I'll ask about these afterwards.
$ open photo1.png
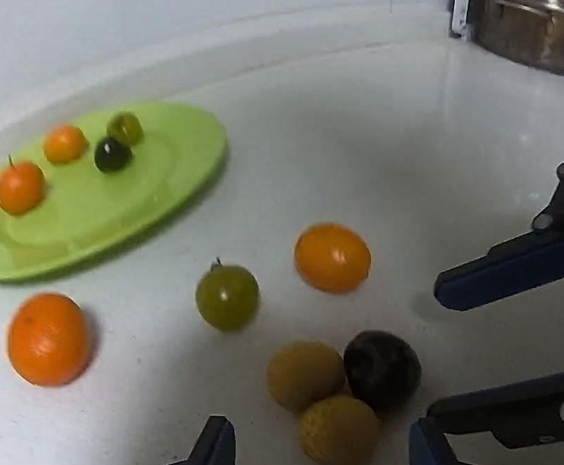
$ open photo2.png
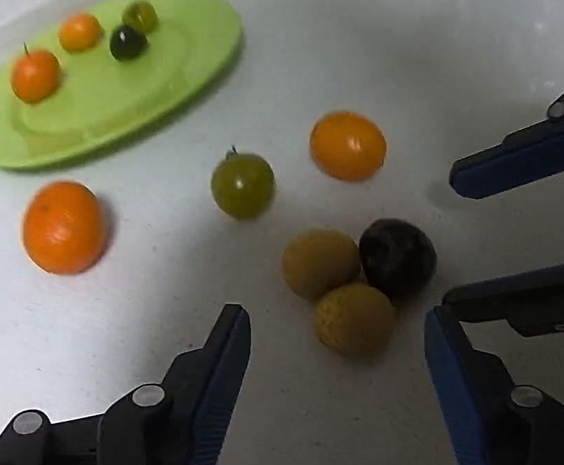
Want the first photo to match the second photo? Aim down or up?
down
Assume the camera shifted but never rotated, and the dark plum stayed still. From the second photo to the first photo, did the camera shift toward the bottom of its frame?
no
